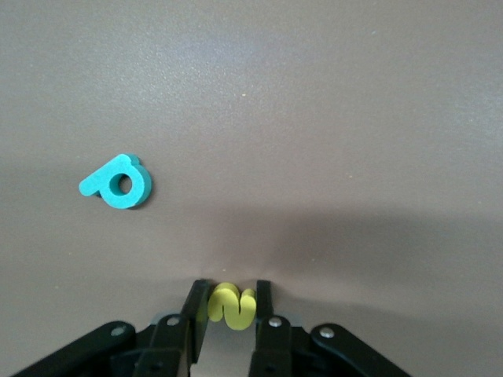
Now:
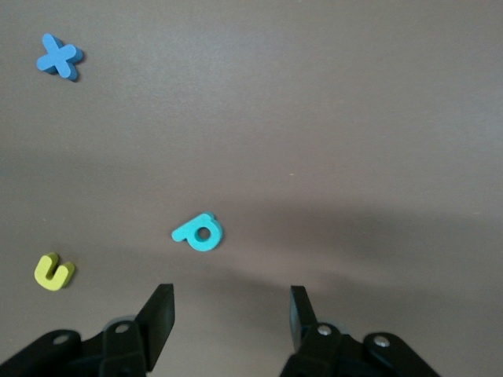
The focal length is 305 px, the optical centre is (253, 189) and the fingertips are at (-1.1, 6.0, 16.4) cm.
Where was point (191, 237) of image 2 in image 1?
[105, 188]
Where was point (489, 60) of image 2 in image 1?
out of view
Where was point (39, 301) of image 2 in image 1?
out of view
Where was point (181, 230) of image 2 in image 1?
[91, 179]
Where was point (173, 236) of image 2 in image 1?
[80, 188]
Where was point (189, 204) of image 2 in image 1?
[104, 142]
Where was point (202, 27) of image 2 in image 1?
out of view
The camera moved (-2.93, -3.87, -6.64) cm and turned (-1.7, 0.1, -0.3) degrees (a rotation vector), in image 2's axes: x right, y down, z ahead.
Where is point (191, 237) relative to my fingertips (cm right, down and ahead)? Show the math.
Same point in image 1: (105, 188)
Lens distortion: small
Without the rotation = (105, 188) rotated by (1.7, -0.1, 0.3) degrees = (104, 178)
Disparity in x = 104 − 191 = -87 px
Pixels from centre = 104 − 253 = -149 px
Depth = (focal length × move right − pixels from centre × move ahead) ÷ disparity = (305 × (-2.93) − (-149) × (-6.64)) ÷ (-87) = (-893.65 − 989.36) ÷ (-87) = -1883.01 ÷ (-87) = 21.6 cm
Right of the camera = (x − centre x) × depth ÷ focal length = (191 − 253) × 21.6 ÷ 305 = -4.4 cm
Down from the camera = (y − centre y) × depth ÷ focal length = (237 − 189) × 21.6 ÷ 305 = 3.4 cm
Offset = (right, down, depth) − fingertips = (-4.4, 3.4, 21.6) − (-1.1, 6.0, 16.4) = (-3.3, -2.6, 5.2) cm
Would closing now pinch that exact spot? no
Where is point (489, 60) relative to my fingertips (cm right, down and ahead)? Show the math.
Same point in image 1: out of view, so can't triangulate
Estimated depth ≈ 19.1 cm
Right of the camera ≈ 14.9 cm
Down from the camera ≈ -8.2 cm
Offset = (right, down, depth) − fingertips = (14.9, -8.2, 19.1) − (-1.1, 6.0, 16.4) = (16.0, -14.2, 2.7) cm
Would closing now pinch that exact spot? no
